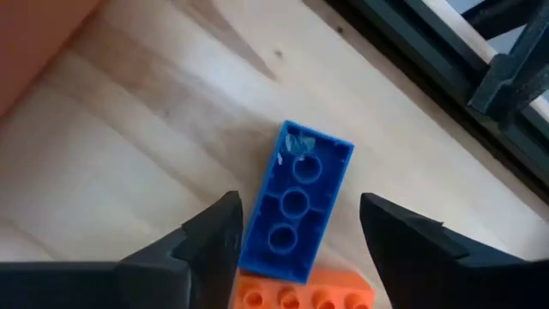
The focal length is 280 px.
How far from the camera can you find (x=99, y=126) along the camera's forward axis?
126 millimetres

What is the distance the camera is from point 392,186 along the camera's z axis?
0.143m

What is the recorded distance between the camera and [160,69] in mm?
128

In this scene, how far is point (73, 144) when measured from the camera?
0.125 metres

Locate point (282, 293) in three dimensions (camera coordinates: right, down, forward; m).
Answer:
(0.002, 0.062, 0.126)

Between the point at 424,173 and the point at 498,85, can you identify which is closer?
the point at 498,85

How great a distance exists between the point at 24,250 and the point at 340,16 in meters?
0.184

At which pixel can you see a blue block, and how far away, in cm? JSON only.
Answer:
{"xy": [295, 202], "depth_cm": 12.4}

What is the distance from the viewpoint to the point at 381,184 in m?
0.142

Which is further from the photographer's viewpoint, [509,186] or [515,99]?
[509,186]

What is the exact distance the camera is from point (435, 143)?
14.5 centimetres

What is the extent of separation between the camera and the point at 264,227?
12.4 cm

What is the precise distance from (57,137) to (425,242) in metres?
0.150

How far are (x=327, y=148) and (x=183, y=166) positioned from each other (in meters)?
0.068

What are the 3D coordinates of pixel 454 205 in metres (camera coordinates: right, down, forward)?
(0.094, 0.026, 0.147)

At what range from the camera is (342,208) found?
14.0 centimetres

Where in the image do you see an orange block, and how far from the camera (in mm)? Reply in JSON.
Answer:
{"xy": [299, 290], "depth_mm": 127}

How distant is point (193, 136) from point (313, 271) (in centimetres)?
8.8
